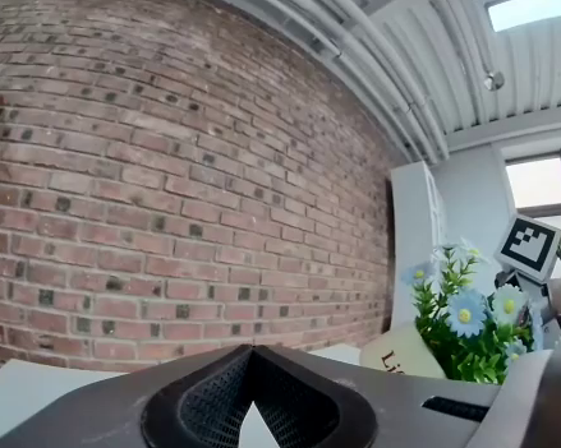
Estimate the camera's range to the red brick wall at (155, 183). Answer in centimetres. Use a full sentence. The distance from the camera to the red brick wall at (155, 183) is 46.2 cm.
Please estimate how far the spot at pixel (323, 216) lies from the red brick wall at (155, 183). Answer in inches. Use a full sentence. The actual distance between the spot at pixel (323, 216) and the red brick wall at (155, 183) is close to 27.4 in.
